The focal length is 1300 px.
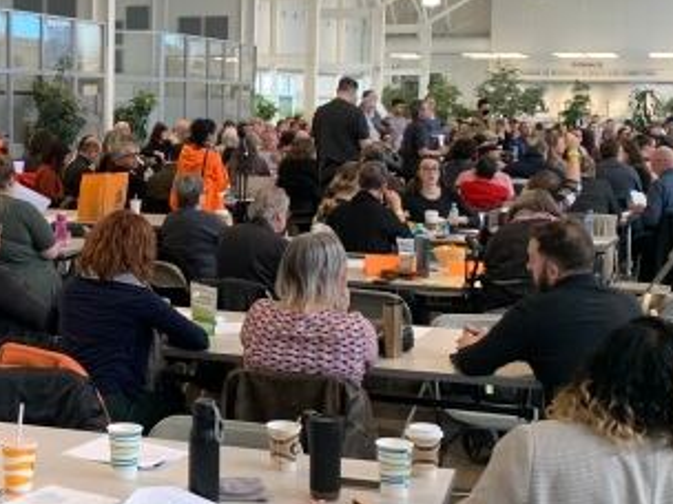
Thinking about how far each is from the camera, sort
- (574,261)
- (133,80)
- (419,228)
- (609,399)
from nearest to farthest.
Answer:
1. (609,399)
2. (574,261)
3. (419,228)
4. (133,80)

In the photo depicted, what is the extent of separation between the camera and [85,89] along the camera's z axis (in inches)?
678

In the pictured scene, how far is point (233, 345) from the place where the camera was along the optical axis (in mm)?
4821

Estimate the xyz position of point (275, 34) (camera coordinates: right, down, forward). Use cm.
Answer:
(-134, -479, 2864)

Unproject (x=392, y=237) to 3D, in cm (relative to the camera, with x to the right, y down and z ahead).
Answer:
(30, -8, 723)

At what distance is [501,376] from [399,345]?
374 millimetres

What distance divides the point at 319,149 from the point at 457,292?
15.5ft

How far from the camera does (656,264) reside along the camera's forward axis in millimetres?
9586

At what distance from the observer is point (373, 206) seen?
7.26m

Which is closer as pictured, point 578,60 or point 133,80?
point 133,80

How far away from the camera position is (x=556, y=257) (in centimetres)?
417

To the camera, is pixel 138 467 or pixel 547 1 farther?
pixel 547 1

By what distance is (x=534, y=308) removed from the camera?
4.16 metres

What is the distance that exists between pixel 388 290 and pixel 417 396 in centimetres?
79

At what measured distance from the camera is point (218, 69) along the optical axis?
21.8 m

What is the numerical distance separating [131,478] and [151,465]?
0.12 m

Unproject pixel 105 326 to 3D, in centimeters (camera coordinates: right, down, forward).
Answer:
(-78, 25, 435)

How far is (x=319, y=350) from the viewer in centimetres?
404

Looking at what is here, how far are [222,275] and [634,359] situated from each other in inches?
161

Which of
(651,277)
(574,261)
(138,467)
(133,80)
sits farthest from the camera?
(133,80)

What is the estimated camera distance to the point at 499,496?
234 cm

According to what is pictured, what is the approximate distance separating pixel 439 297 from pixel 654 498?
429 centimetres

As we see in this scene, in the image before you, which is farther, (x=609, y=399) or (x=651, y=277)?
(x=651, y=277)
